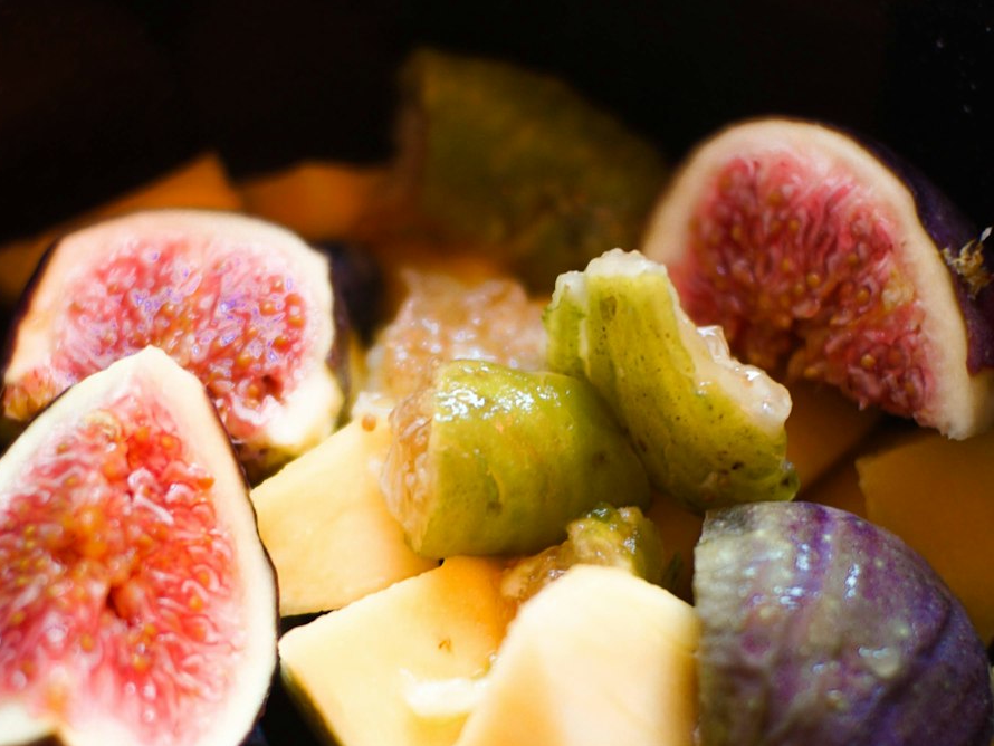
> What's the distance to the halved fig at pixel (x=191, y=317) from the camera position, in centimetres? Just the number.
27.7
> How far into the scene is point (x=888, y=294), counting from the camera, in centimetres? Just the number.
25.9
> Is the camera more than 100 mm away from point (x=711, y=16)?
Yep.
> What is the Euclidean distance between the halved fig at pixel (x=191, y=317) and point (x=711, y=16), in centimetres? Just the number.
7.3
